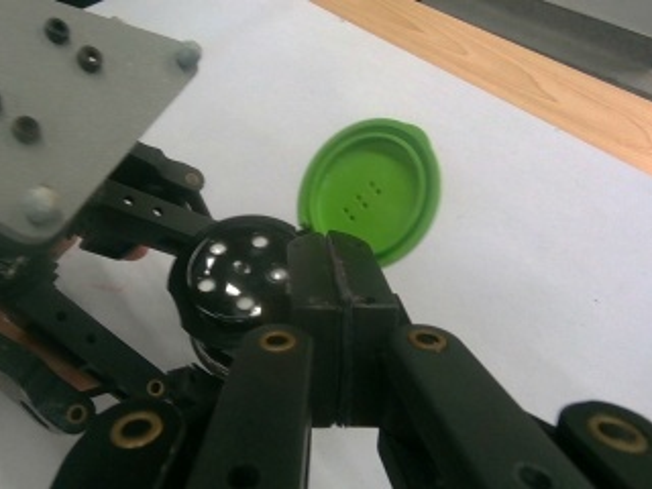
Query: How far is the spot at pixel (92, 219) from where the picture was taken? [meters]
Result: I'd say 0.126 meters.
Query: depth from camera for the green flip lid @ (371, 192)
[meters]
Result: Its depth is about 0.120 meters.
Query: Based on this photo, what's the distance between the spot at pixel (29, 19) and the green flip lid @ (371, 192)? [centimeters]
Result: 8.3 centimeters
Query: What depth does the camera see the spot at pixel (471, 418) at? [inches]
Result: Close to 2.7 inches.
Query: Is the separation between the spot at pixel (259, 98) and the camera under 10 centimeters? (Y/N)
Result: N.
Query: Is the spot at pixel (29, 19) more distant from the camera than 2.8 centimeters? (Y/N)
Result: Y.
